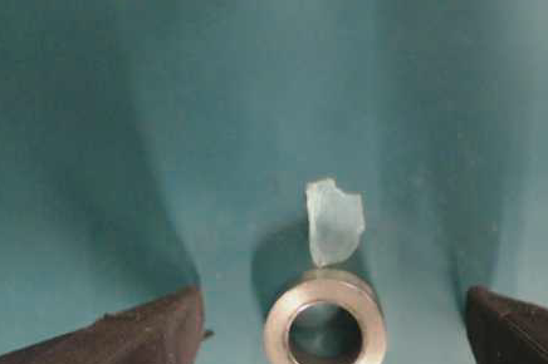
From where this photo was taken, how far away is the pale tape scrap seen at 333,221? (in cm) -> 15.7
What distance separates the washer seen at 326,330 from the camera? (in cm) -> 16.4
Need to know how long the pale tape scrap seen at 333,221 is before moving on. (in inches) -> 0.7
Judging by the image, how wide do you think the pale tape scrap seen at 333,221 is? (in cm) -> 1.1
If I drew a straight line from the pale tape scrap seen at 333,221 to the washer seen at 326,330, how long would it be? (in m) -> 0.023
